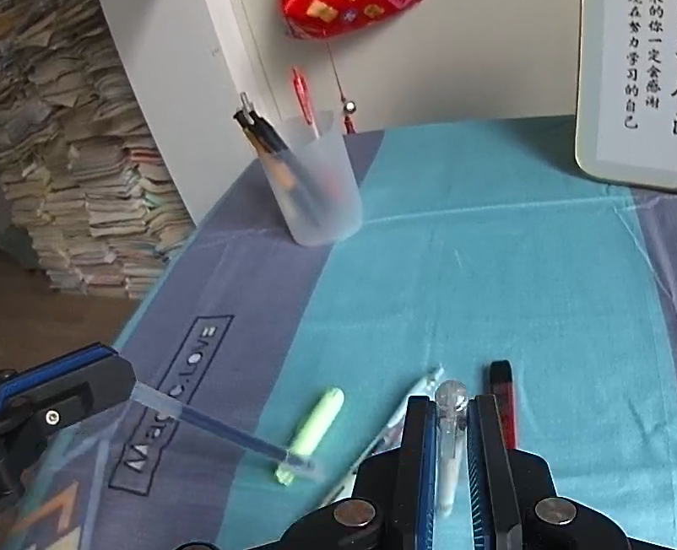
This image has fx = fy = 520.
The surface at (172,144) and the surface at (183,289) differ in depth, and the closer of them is the surface at (183,289).
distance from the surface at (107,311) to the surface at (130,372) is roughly 147.3 cm
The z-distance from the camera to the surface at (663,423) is 22.4 cm.
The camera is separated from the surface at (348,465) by 27.5 cm.
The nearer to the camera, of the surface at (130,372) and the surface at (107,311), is the surface at (130,372).
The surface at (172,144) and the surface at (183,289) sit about 56.2 cm from each other.
